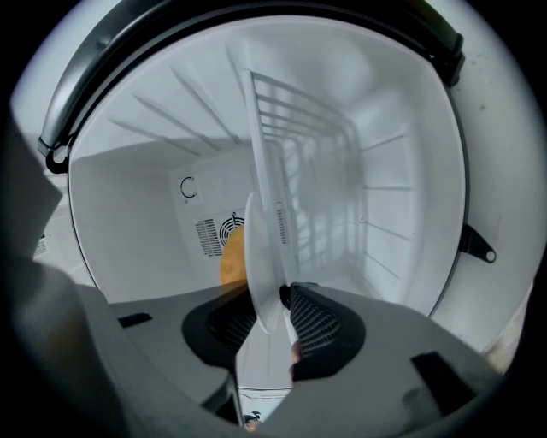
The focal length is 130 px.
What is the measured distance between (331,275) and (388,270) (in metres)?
0.151

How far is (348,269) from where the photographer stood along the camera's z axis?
0.939 ft

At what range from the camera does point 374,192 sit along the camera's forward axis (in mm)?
178

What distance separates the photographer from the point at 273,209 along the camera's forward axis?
0.326 feet

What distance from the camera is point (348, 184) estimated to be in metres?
0.240

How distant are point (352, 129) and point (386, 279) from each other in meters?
0.264

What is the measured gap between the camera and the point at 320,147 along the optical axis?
23.5 centimetres

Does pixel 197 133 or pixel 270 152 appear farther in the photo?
pixel 270 152

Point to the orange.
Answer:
[231, 251]

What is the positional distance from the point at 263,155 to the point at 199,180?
0.216 meters

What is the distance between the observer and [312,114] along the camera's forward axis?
0.476 ft

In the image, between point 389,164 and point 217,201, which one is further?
point 217,201

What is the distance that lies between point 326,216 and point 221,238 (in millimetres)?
232

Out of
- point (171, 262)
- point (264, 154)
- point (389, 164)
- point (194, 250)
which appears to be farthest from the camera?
point (194, 250)

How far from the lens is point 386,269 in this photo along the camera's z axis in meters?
0.164

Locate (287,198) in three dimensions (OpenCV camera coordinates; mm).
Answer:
(27, -35, 259)

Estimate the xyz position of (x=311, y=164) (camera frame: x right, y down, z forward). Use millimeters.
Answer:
(75, -103, 243)

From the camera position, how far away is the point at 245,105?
11.4 cm

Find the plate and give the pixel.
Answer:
[261,274]
